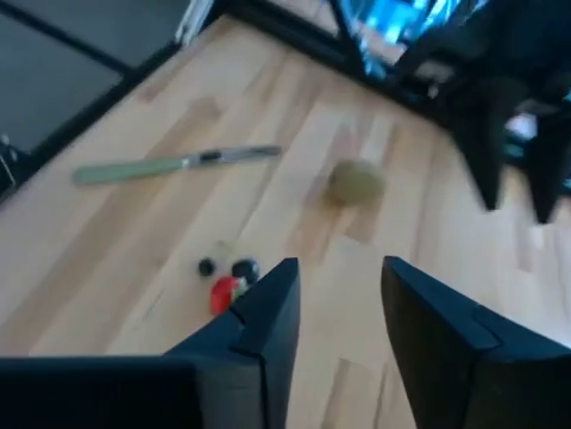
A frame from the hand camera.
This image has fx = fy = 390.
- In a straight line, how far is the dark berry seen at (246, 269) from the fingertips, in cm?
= 24.5
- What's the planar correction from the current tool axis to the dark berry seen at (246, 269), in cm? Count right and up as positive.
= [-6.9, -11.2]
